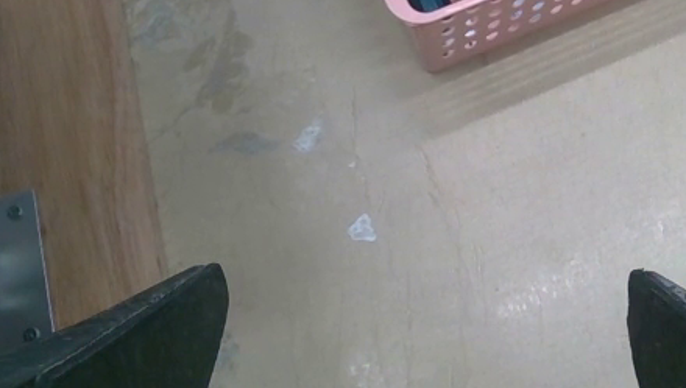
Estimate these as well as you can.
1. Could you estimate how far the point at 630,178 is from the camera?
15.4 inches.
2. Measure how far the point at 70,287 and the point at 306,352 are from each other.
5.6 inches.
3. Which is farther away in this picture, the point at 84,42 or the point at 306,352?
The point at 84,42.
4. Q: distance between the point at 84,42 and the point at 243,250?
7.0 inches.
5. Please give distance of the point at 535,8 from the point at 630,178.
4.7 inches.
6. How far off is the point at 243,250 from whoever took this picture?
16.7 inches.
